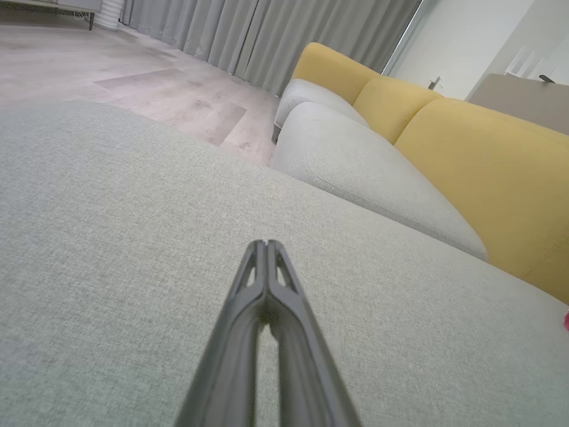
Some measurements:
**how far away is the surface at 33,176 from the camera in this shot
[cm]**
21.7 centimetres

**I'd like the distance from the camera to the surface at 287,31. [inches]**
126.1 inches

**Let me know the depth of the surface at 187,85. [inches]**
83.0 inches

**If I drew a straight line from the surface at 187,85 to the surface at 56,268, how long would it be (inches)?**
88.6 inches

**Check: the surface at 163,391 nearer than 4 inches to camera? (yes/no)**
no

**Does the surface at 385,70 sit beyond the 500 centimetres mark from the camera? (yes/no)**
no

